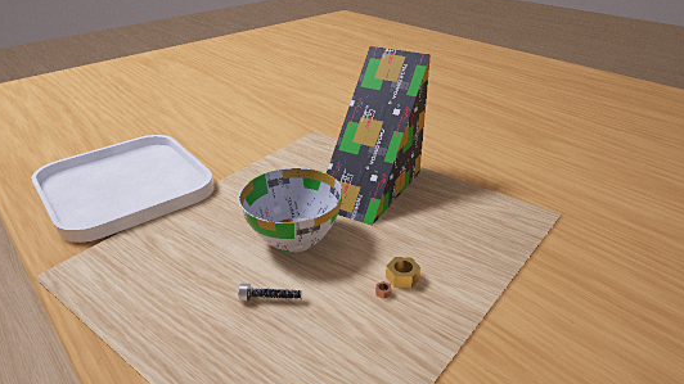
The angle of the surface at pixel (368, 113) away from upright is 42°.
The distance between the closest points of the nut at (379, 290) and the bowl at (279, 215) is 68 millimeters.
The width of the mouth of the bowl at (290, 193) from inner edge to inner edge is 93 millimeters.
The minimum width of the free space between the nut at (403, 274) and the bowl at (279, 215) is 63 millimeters.
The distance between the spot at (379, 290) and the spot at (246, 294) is 111 millimeters.
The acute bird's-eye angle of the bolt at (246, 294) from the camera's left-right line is 4°.
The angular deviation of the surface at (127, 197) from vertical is 90°.
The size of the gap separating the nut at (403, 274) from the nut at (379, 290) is 4 millimeters.
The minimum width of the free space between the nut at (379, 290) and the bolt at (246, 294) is 61 millimeters.
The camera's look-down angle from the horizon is 32°.
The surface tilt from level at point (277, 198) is 63°.
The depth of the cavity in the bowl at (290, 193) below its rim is 46 millimeters.
